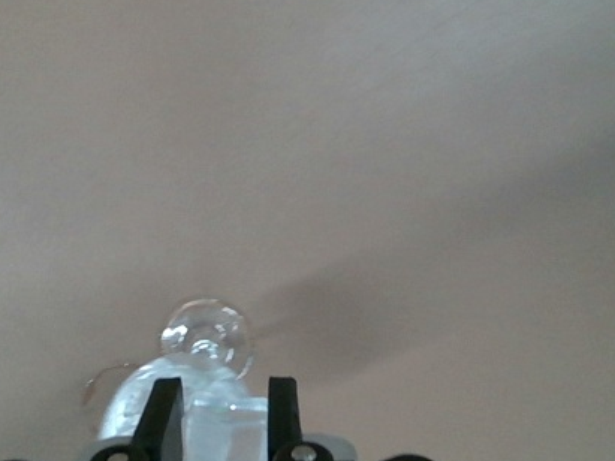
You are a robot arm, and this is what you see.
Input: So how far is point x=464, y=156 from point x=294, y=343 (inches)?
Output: 7.4 inches
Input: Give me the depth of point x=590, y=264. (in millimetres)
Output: 453 millimetres
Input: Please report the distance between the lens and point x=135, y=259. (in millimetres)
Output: 428 millimetres
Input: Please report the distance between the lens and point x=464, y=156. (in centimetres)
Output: 43.6 centimetres
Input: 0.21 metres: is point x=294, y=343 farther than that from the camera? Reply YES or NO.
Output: YES
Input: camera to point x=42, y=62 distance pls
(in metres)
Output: 0.403 metres
